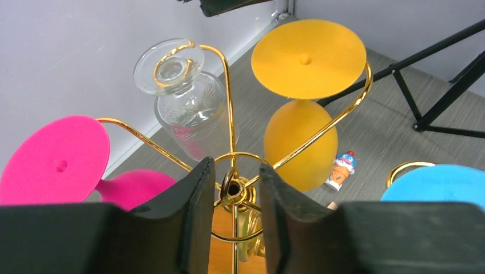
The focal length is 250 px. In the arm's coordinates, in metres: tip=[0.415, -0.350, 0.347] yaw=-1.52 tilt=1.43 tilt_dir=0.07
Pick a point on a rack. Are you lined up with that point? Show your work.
Rack: pixel (233, 189)
Going straight down, the gripper lands at: (237, 169)
Offset right in the picture ≈ -0.004 m
Offset up in the picture ≈ -0.010 m
Picture right, in the arm's axes = (cos(yaw), sin(yaw)) = (cos(-1.52), sin(-1.52)) = (0.051, -0.999)
Picture up, in the arm's axes = (-sin(yaw), cos(yaw)) = (0.999, 0.051)
Move = offset right × picture right + offset up × picture up = -0.004 × (0.051, -0.999) + (-0.010) × (0.999, 0.051) = (-0.010, 0.003) m
New position = tip + move = (0.415, -0.350) + (-0.010, 0.003) = (0.405, -0.347) m
Distance to move = √((-0.010)² + 0.003²) = 0.010 m
Lined up (within 0.02 m)? 0.010 < 0.02, so yes
